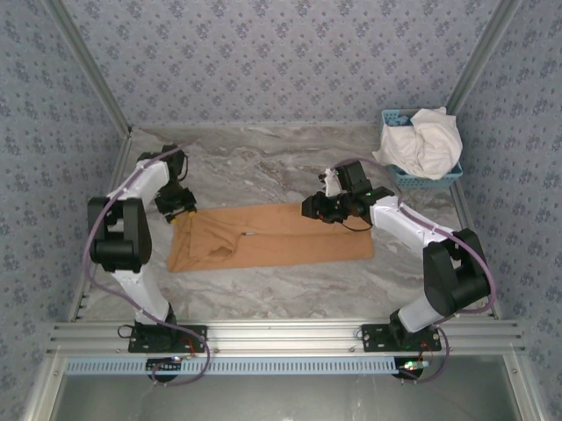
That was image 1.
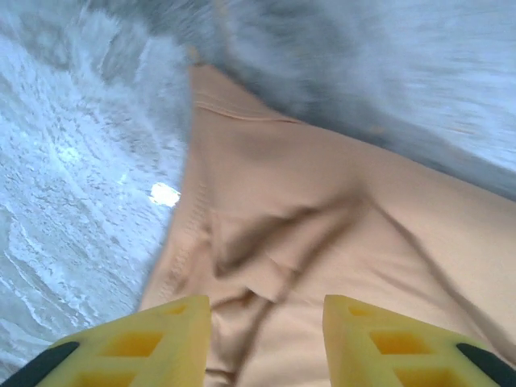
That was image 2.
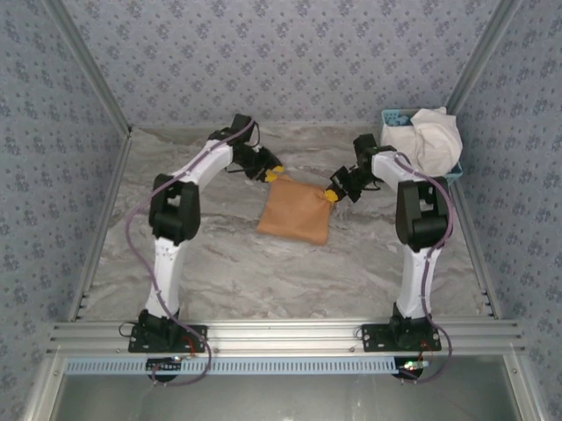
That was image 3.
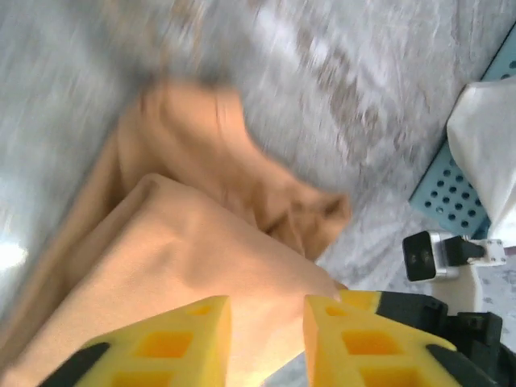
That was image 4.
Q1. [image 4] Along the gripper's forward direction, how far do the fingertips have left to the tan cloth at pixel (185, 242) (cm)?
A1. 4.7

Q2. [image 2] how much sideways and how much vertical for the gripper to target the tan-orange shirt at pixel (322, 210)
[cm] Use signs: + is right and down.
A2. +2.3, -1.1

